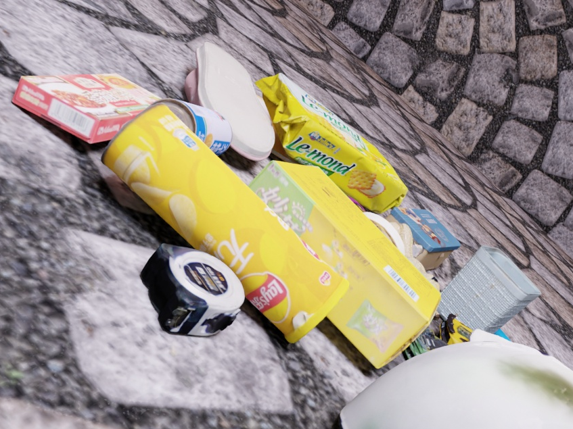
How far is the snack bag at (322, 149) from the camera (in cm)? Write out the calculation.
Opposite edges: (256, 84), (403, 199)
Physical size parallel to the image plane ≈ 27.4 cm
Size in the image = √((403 − 256)² + (199 − 84)²) = 187 px
Focal length ≈ 620 px
Distance from the camera = focal length × physical size / size in the image = 620 × 27.4 / 187 = 90.8 cm
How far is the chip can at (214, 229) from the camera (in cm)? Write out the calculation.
Opposite edges: (124, 125), (325, 317)
Physical size parallel to the image plane ≈ 22.9 cm
Size in the image = √((325 − 124)² + (317 − 125)²) = 278 px
Distance from the camera = focal length × physical size / size in the image = 620 × 22.9 / 278 = 51.1 cm
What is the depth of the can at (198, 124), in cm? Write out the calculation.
Opposite edges: (160, 99), (224, 152)
Physical size parallel to the image plane ≈ 8.6 cm
Size in the image = √((224 − 160)² + (152 − 99)²) = 83 px
Distance from the camera = focal length × physical size / size in the image = 620 × 8.6 / 83 = 64.2 cm
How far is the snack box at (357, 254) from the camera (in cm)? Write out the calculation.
Opposite edges: (259, 173), (415, 339)
Physical size parallel to the image plane ≈ 23.3 cm
Size in the image = √((415 − 259)² + (339 − 173)²) = 228 px
Distance from the camera = focal length × physical size / size in the image = 620 × 23.3 / 228 = 63.4 cm
